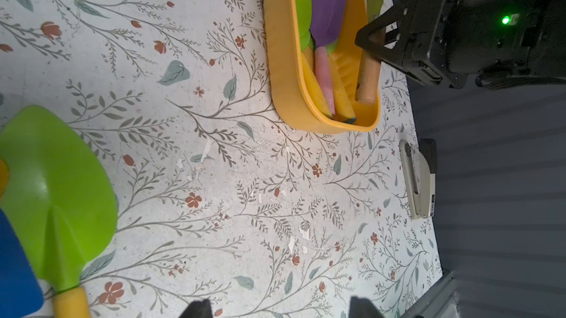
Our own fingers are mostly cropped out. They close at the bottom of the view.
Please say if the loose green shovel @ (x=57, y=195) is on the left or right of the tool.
Left.
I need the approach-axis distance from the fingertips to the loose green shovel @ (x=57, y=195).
81 millimetres.
